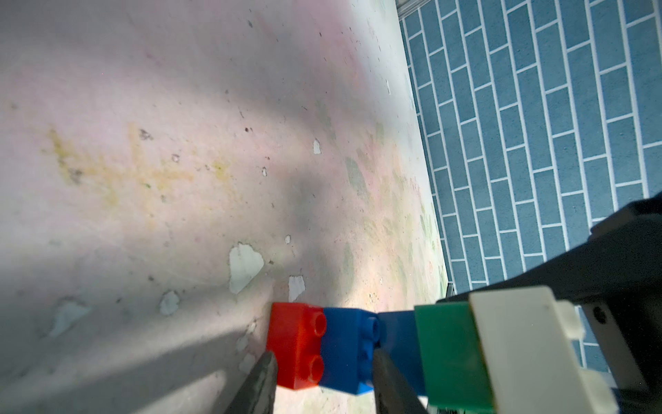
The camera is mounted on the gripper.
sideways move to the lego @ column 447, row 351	4.1 centimeters right.
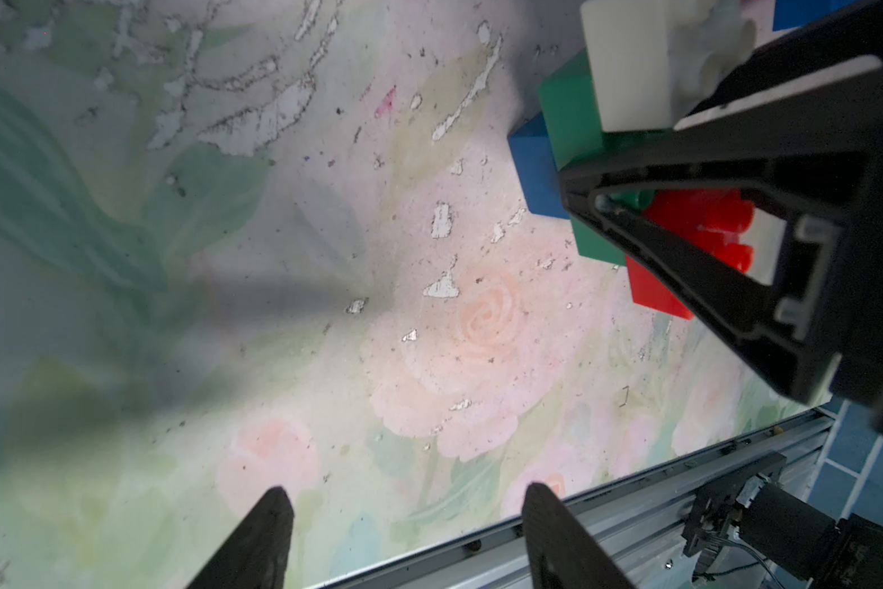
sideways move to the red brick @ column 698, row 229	8.9 centimeters right.
